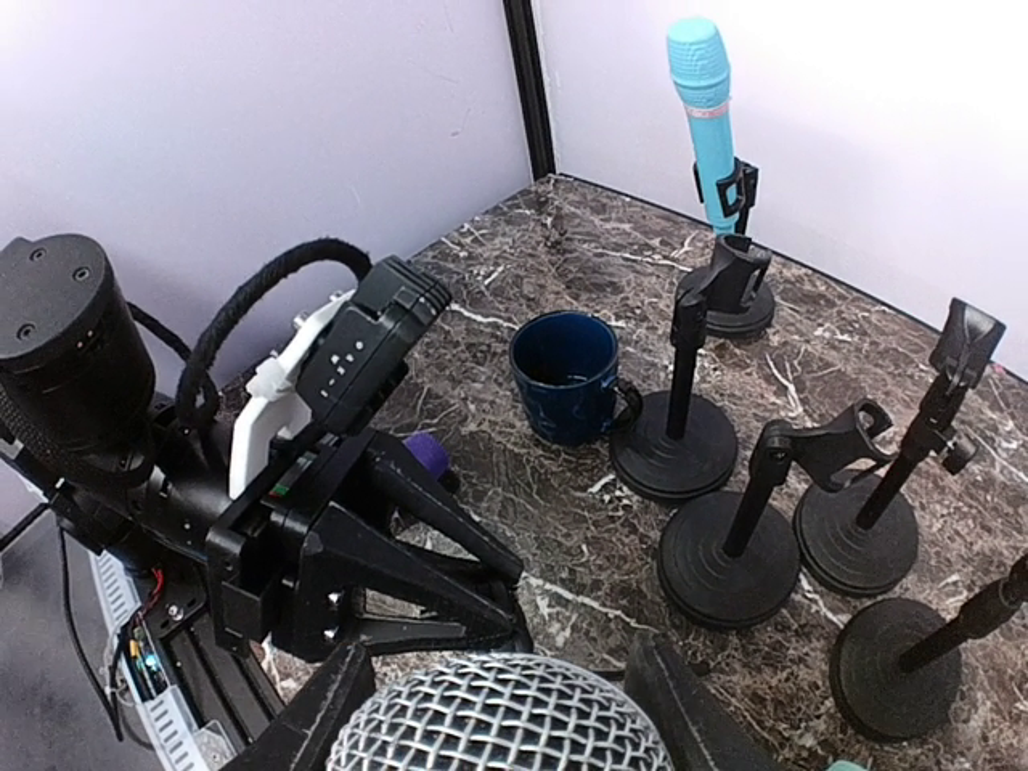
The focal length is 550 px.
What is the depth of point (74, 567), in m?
0.461
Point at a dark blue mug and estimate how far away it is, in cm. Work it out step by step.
Location: (566, 349)
Endpoints: (546, 315), (596, 438)
Apparent size = √((596 - 546)² + (438 - 315)²) = 133 px
Physical size ≈ 11.4 cm
Distance = focal length × physical size / apparent size = 550 × 11.4 / 133 = 47.1 cm
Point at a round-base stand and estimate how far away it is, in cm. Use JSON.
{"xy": [893, 705], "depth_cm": 26.1}
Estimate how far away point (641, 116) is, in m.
0.678
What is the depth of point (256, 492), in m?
0.168
